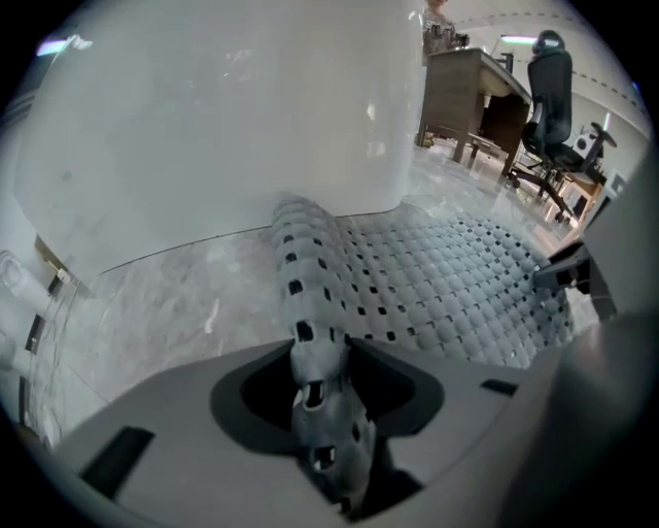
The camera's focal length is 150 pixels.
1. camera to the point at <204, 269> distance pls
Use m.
It's about 0.226 m away.
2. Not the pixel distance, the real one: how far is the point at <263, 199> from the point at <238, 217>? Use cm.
I'd say 6.1 cm.
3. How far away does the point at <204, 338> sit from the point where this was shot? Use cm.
Maybe 15.2 cm.
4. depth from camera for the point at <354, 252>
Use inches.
The camera is 7.7 in from the point at <354, 252>.
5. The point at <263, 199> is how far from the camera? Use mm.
Maybe 246 mm.
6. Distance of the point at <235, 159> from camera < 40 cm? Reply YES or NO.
YES
